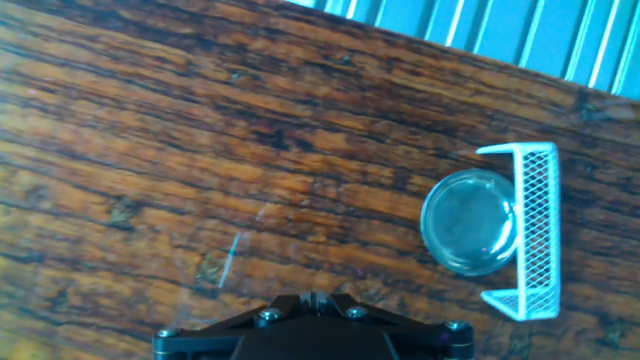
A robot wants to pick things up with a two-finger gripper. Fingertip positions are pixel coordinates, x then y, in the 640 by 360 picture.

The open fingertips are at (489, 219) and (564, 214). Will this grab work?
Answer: Yes

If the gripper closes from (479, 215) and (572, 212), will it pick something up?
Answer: Yes

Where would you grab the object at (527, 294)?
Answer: [[483, 228], [568, 225]]

